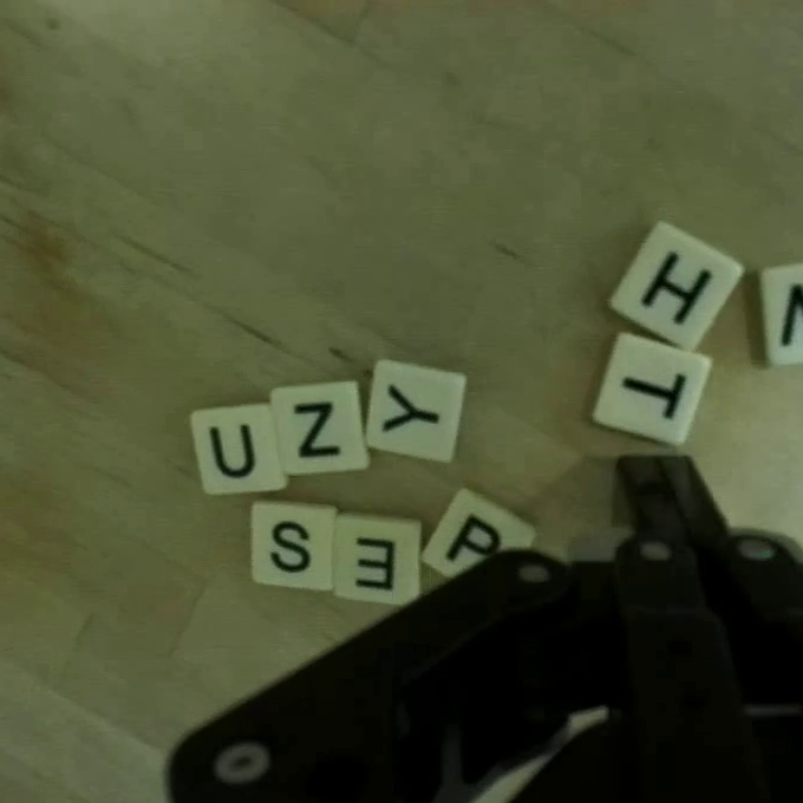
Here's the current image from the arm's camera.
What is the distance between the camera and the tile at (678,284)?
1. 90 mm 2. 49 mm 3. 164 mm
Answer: 3
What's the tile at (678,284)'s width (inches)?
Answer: 0.7 in
